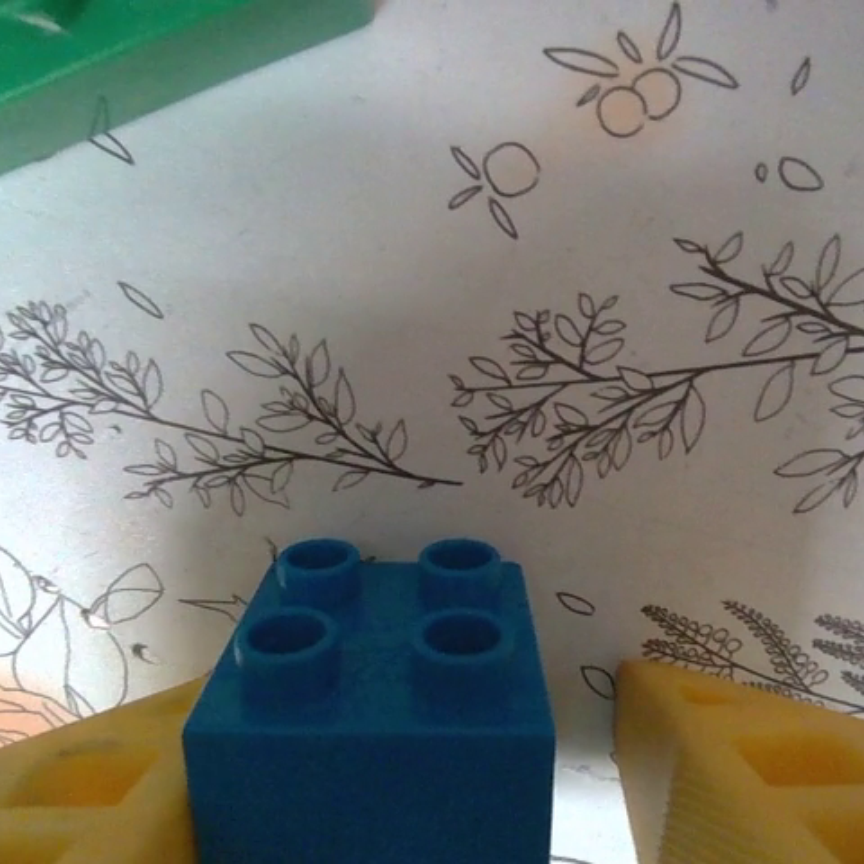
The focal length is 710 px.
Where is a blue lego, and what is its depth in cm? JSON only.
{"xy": [369, 724], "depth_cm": 6.3}
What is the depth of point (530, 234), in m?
0.077
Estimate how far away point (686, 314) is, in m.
0.079
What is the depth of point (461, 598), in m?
0.080
